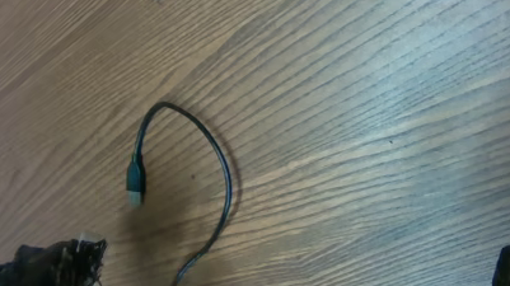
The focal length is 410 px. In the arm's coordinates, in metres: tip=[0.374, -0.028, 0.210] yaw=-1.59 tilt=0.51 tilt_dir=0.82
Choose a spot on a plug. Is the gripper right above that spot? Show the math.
Plug: at (136, 173)
Spot straight below the gripper: (412, 136)
Error right in the image ≈ -0.257 m
Error up in the image ≈ -0.054 m
Image right, in the arm's axes = (cos(yaw), sin(yaw)) = (cos(-1.59), sin(-1.59)) = (-0.019, -1.000)
Image up, in the arm's axes = (-sin(yaw), cos(yaw)) = (1.000, -0.019)
Move = error right * image right + error up * image up = -0.257 * (-0.019, -1.000) + (-0.054) * (1.000, -0.019) = (-0.049, 0.258) m
Goal = tip + move = (0.374, -0.028) + (-0.049, 0.258) = (0.325, 0.230) m
Length of the move = sqrt((-0.049)^2 + 0.258^2) = 0.263 m
Lined up (within 0.02 m)? 0.263 >= 0.02, so no
